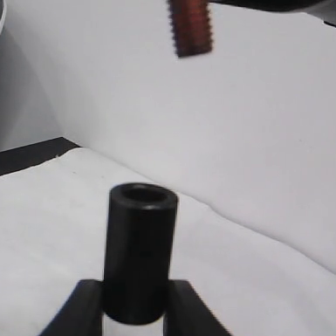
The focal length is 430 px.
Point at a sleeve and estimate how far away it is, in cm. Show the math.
Pixel: (140, 251)
Endpoints: (131, 325), (144, 183)
Span in the image = √((144 − 131)² + (325 − 183)²) = 143 px
Real span ≈ 3.8 cm
Distance = focal length × real span ÷ span in the image = 430 × 3.8 ÷ 143 = 11.4 cm
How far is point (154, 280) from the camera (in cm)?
11.0
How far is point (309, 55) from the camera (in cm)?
62.6
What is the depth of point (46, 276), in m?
0.497
